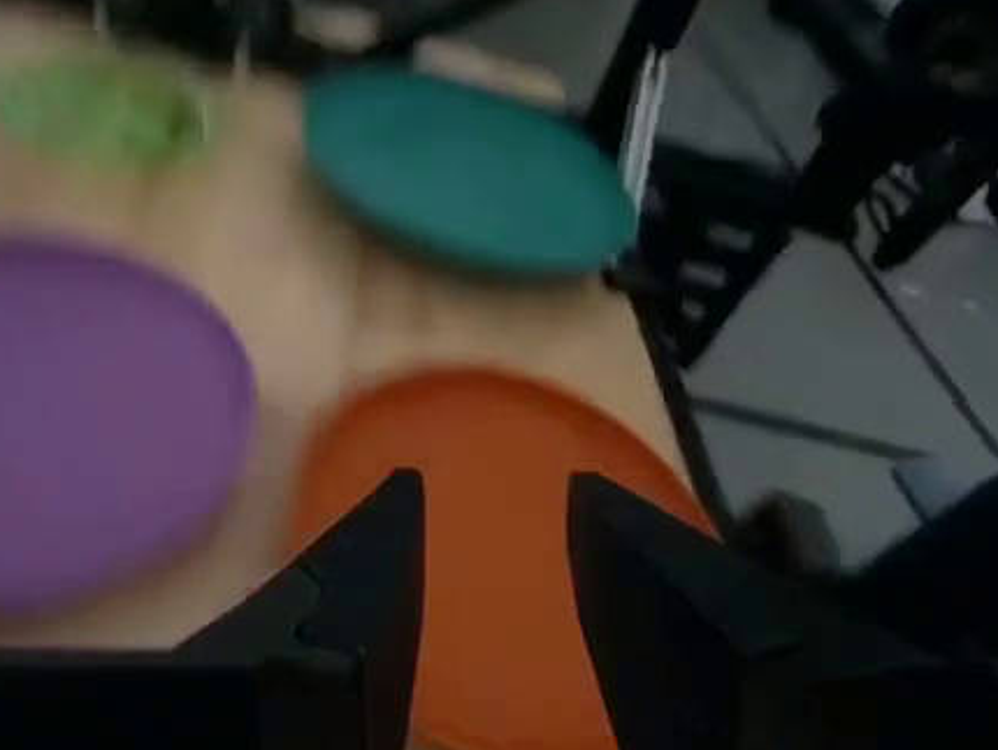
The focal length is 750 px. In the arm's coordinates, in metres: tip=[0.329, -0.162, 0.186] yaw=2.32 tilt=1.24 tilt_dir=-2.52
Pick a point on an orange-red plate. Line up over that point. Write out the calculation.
Orange-red plate: at (500, 514)
Going straight down, the gripper lands: below the picture
Offset right in the picture ≈ 0.083 m
Offset up in the picture ≈ 0.157 m
Picture right, in the arm's axes = (cos(yaw), sin(yaw)) = (cos(2.32), sin(2.32)) = (-0.681, 0.732)
Picture up, in the arm's axes = (-sin(yaw), cos(yaw)) = (-0.732, -0.681)
Move = offset right × picture right + offset up × picture up = 0.083 × (-0.681, 0.732) + 0.157 × (-0.732, -0.681) = (-0.171, -0.046) m
New position = tip + move = (0.329, -0.162) + (-0.171, -0.046) = (0.158, -0.208) m
Distance to move = √((-0.171)² + (-0.046)²) = 0.177 m
Lined up before moving (within 0.02 m)? 0.177 ≥ 0.02, so no
